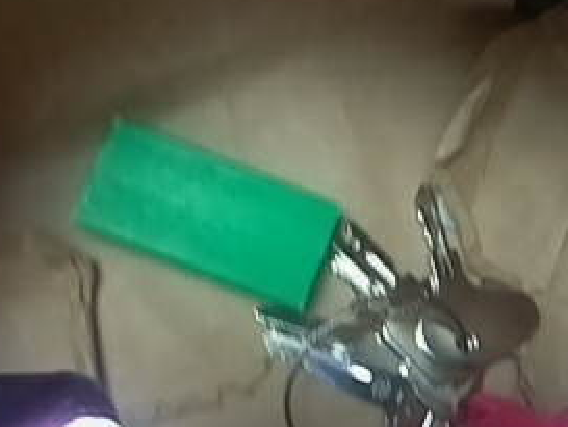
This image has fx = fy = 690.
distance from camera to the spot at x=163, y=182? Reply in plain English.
17.4 cm.
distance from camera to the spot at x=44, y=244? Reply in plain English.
Around 18.2 cm.
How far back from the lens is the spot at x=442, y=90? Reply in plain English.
It's about 19.3 cm away.
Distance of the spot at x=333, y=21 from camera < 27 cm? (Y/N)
Y
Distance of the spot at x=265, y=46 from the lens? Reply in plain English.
Roughly 18.6 cm from the viewpoint.
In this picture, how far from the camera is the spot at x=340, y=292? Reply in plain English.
Around 18.4 cm.
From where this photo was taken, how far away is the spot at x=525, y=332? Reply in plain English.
About 18.1 cm from the camera.
